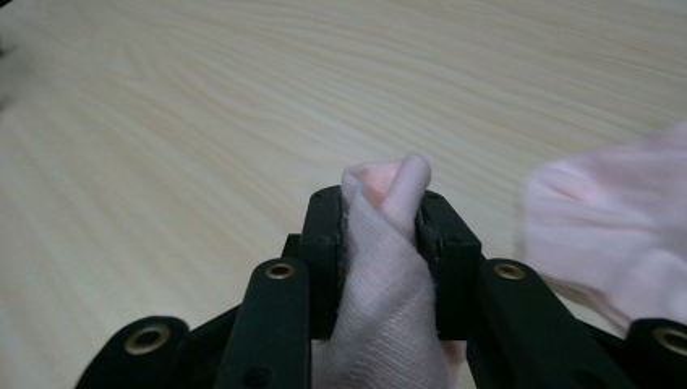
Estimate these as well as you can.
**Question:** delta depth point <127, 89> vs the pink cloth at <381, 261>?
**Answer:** By about 222 mm.

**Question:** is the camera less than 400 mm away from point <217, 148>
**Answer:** yep

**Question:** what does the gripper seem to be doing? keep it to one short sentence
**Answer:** it's picking up or handling a piece of soft pink fabric.

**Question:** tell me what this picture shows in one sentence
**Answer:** a black two-fingered gripper pinches a pale pink piece of fabric over a light wood-grain surface, with another pink piece of fabric lying off to the right.

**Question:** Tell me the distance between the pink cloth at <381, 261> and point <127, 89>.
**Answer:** That's roughly 313 mm.

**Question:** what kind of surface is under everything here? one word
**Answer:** table

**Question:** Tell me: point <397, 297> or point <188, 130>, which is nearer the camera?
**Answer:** Point <397, 297>.

